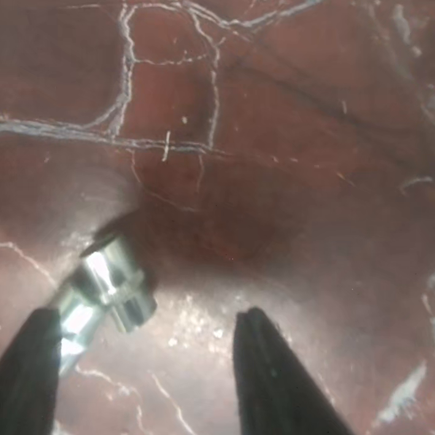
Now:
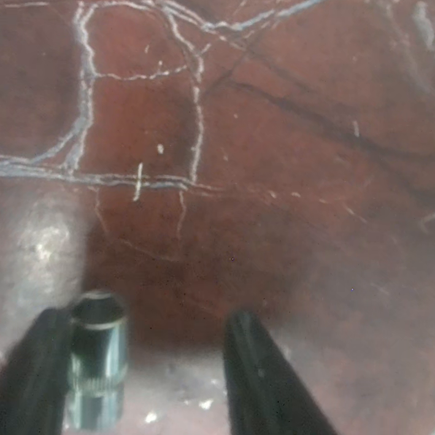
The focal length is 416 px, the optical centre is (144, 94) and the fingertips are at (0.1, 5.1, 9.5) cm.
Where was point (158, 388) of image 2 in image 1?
[180, 314]
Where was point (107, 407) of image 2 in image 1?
[143, 314]
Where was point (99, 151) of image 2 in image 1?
[135, 121]
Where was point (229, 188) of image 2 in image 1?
[239, 153]
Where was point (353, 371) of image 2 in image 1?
[343, 311]
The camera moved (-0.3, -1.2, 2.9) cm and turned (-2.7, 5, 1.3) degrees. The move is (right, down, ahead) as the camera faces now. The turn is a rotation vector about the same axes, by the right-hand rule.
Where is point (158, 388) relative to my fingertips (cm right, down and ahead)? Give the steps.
Same point in image 1: (180, 314)
Lens distortion: small
Without the rotation = (180, 314) rotated by (2.7, -5, -1.3) degrees = (148, 288)
Disparity in y = 288 - 388 = -100 px
Pixels from centre = 288 - 94 = 194 px
Depth = (focal length * move down - pixels from centre * move ahead) / disparity = (416 * (-1.2) - 194 * 2.9) / (-100) = (-499.2 - 562.6) / (-100) = -1061.8 / (-100) = 10.6 cm
Right of the camera: about 0.4 cm
Down from the camera: about 7.0 cm
Offset = (right, down, depth) - fingertips = (0.4, 7.0, 10.6) - (0.1, 5.1, 9.5) = (0.3, 1.9, 1.1) cm
Between the fingers? no
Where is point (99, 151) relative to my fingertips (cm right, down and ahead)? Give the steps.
Same point in image 1: (135, 121)
Lens distortion: small
Without the rotation = (135, 121) rotated by (2.7, -5, -1.3) degrees = (99, 102)
Disparity in y = 102 - 151 = -49 px
Pixels from centre = 102 - 94 = 8 px
Depth = (focal length * move down - pixels from centre * move ahead) / disparity = (416 * (-1.2) - 8 * 2.9) / (-49) = (-499.2 - 23.2) / (-49) = -522.4 / (-49) = 10.7 cm
Right of the camera = (x - centre x) * depth / focal length = (99 - 144) * 10.7 / 416 = -1.2 cm
Down from the camera = (y - centre y) * depth / focal length = (151 - 94) * 10.7 / 416 = 1.5 cm
Offset = (right, down, depth) - fingertips = (-1.2, 1.5, 10.7) - (0.1, 5.1, 9.5) = (-1.3, -3.6, 1.2) cm
Between the fingers? no
